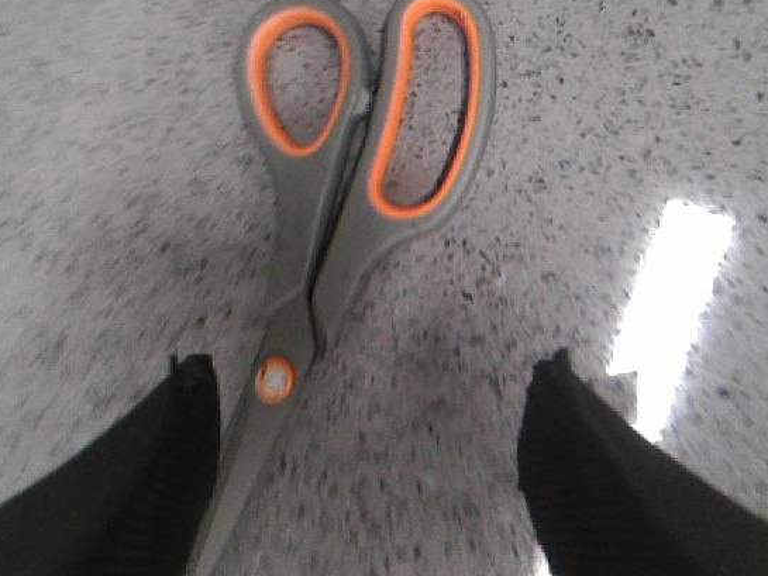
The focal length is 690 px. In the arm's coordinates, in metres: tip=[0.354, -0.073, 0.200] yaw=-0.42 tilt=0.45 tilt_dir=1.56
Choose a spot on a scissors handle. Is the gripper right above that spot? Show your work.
Scissors handle: at (371, 224)
Where the gripper would land: (419, 342)
Offset right in the picture ≈ -0.014 m
Offset up in the picture ≈ 0.033 m
Picture right, in the arm's axes = (cos(yaw), sin(yaw)) = (cos(-0.42), sin(-0.42)) = (0.913, -0.408)
Picture up, in the arm's axes = (-sin(yaw), cos(yaw)) = (0.408, 0.913)
Move = offset right × picture right + offset up × picture up = -0.014 × (0.913, -0.408) + 0.033 × (0.408, 0.913) = (0.001, 0.036) m
Goal = tip + move = (0.354, -0.073) + (0.001, 0.036) = (0.355, -0.037) m
Distance to move = √(0.001² + 0.036²) = 0.036 m
Lined up (within 0.02 m)? 0.036 ≥ 0.02, so no
